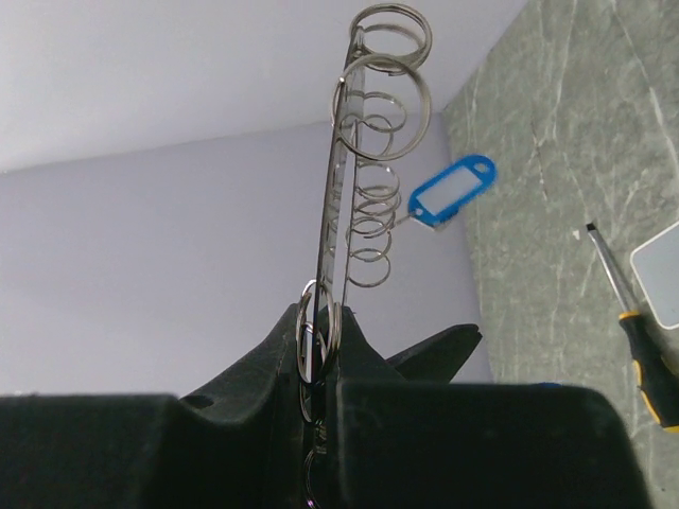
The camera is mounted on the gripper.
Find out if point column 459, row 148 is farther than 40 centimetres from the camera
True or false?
True.
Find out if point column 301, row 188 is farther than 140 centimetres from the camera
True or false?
False.
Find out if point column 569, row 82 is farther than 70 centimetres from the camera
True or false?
False.
